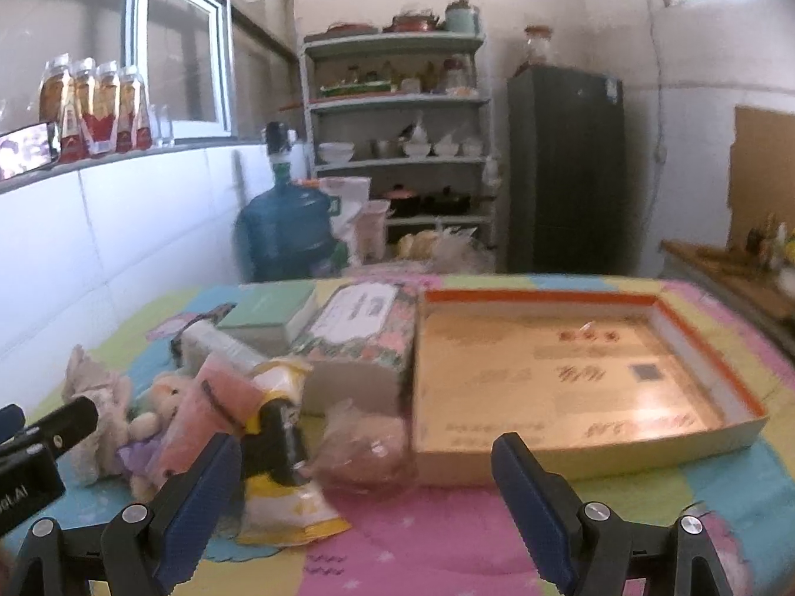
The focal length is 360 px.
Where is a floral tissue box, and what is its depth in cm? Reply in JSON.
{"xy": [358, 342], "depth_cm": 25.0}
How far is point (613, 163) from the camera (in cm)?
143.6
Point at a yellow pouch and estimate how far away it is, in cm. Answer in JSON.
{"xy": [288, 512], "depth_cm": 17.5}
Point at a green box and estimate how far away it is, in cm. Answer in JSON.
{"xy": [271, 312], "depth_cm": 28.7}
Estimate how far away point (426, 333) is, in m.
0.360
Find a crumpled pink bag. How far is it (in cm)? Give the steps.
Location: (370, 451)
Opposite edges: (321, 438), (414, 468)
Size in the image = √((414 - 321)² + (468 - 438)²) = 98 px
Physical size ≈ 5.5 cm
Depth = focal length × physical size / size in the image = 360 × 5.5 / 98 = 20.2 cm
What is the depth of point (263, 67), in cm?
161.6
